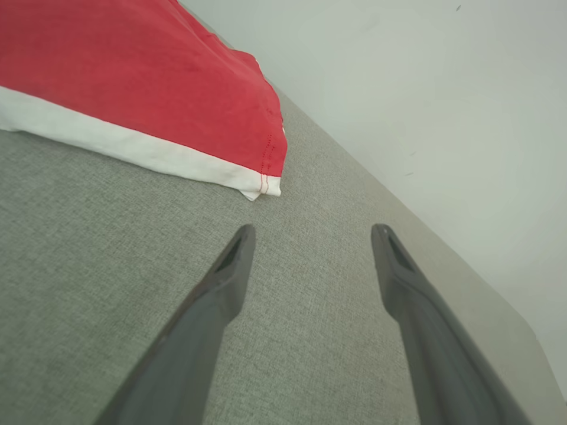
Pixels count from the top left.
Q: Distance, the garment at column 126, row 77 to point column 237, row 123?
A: 74mm
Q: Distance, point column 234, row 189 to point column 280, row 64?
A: 425mm
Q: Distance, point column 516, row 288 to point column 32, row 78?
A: 1015mm
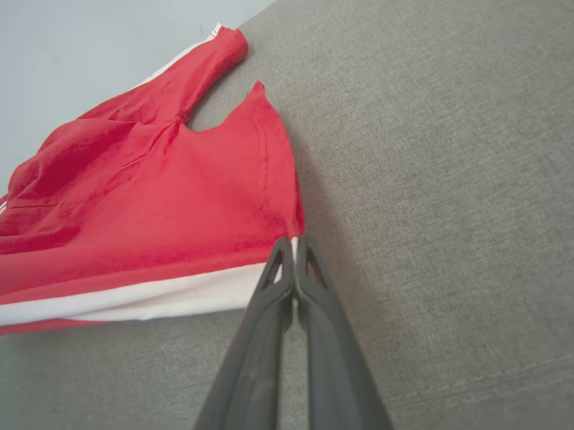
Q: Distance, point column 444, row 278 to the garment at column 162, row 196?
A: 201mm
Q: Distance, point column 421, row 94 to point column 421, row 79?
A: 11mm
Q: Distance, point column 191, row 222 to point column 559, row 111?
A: 204mm
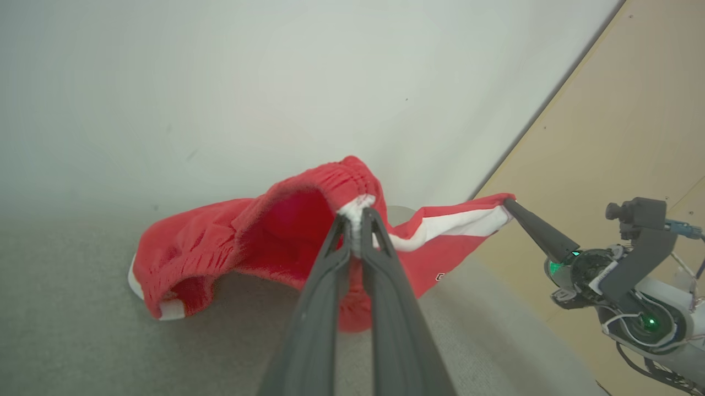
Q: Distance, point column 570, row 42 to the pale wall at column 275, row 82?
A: 822mm
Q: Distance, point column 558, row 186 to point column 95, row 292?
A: 1050mm
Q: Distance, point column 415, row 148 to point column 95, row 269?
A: 674mm
